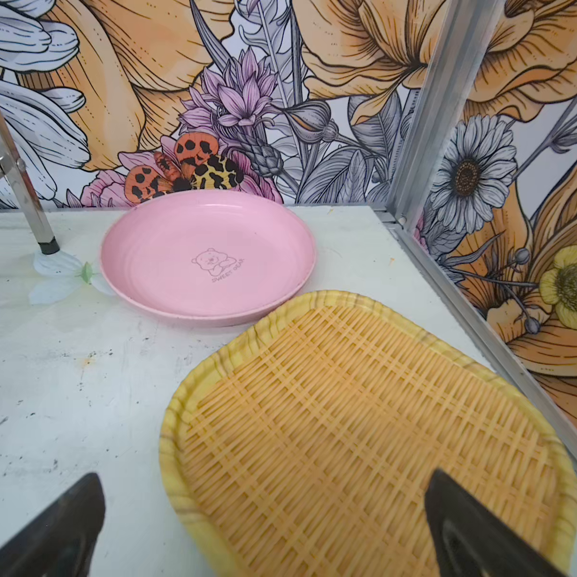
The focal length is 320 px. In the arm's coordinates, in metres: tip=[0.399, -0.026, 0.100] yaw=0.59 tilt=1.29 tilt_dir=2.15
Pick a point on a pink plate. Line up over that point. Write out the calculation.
Pink plate: pixel (207, 257)
Where the gripper would land: (252, 557)
Error right in the picture: about -0.049 m
Error up in the picture: about 0.235 m
Picture right, in the arm's axes = (cos(yaw), sin(yaw)) = (cos(0.59), sin(0.59)) = (0.831, 0.556)
Picture up, in the arm's axes = (-sin(yaw), cos(yaw)) = (-0.556, 0.831)
Move = error right * picture right + error up * picture up = -0.049 * (0.831, 0.556) + 0.235 * (-0.556, 0.831) = (-0.171, 0.168) m
Target = tip + move = (0.399, -0.026) + (-0.171, 0.168) = (0.228, 0.142) m
Length of the move = sqrt((-0.171)^2 + 0.168^2) = 0.240 m
Already lined up (within 0.02 m)? 0.240 >= 0.02, so no
